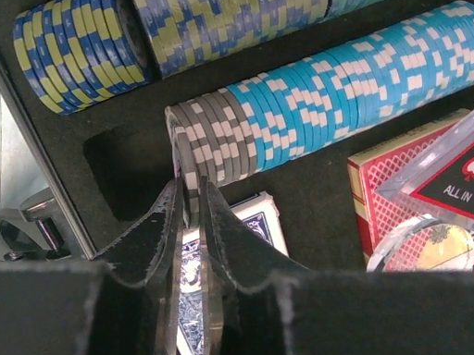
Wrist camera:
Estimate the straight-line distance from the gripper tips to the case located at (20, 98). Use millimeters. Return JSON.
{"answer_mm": 71}

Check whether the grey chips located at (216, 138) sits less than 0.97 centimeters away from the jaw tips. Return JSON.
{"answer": false}

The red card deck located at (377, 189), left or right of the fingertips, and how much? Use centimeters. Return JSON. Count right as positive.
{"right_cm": 8.6}

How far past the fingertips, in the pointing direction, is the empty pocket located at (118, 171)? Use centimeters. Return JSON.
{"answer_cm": 1.8}

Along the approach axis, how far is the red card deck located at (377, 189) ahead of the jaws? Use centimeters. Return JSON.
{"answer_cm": 1.7}

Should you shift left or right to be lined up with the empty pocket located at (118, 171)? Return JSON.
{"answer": "left"}

